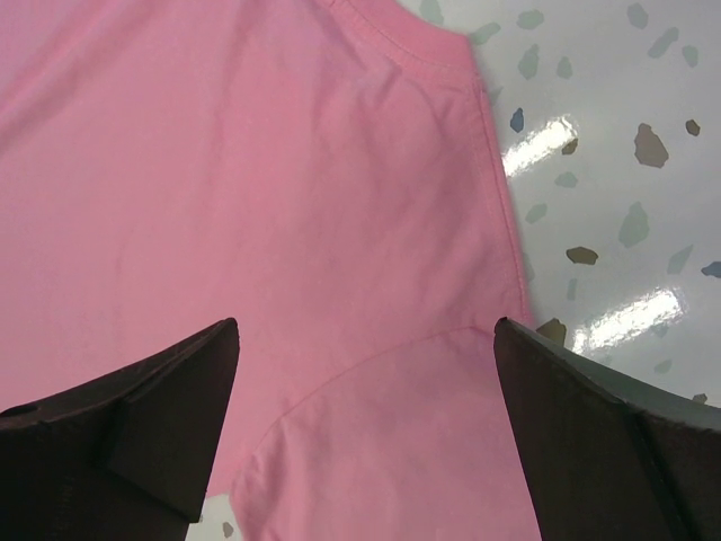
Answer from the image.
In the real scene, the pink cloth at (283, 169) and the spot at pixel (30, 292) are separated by 23.9 cm, point to point.
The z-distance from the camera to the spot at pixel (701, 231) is 19.3 cm.
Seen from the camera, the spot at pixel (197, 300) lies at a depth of 28.7 cm.
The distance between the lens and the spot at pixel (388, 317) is 24.5 cm.
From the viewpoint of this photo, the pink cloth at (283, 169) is 25.9 cm away.
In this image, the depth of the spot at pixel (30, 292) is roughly 33.9 cm.
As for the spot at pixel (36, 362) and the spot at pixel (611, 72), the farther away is the spot at pixel (36, 362).
